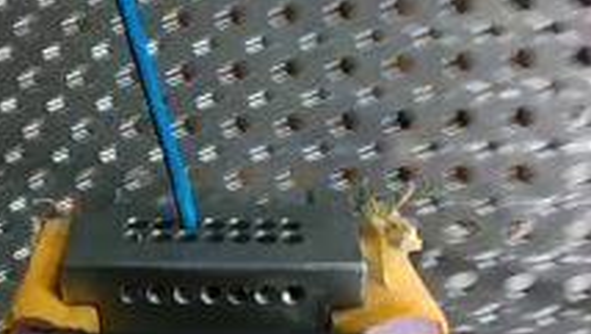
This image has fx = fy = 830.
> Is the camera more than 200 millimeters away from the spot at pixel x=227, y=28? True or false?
true
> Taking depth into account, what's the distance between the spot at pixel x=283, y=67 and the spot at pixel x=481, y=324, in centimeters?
Estimated: 12.2 centimeters.
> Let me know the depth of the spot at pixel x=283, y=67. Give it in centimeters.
It's about 31.9 centimeters away.
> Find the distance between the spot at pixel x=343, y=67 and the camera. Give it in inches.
Close to 12.5 inches.
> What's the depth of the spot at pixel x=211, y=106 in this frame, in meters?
Somewhere near 0.321 meters.
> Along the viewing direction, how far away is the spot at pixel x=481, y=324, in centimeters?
That's 31.7 centimeters.
